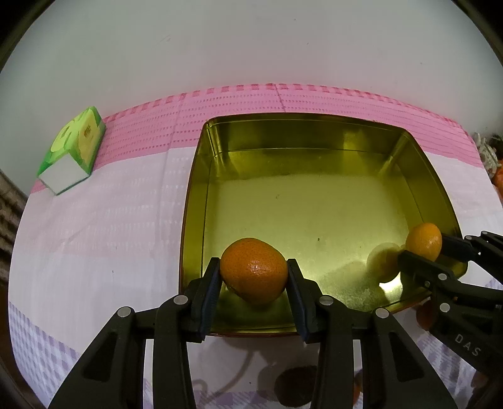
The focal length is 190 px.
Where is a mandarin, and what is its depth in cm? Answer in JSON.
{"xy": [253, 270], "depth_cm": 9.8}
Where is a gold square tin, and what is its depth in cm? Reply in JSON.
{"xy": [314, 125], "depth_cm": 16.7}
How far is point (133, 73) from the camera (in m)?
0.226
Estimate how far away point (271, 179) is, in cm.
18.6
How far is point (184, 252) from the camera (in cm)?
10.5
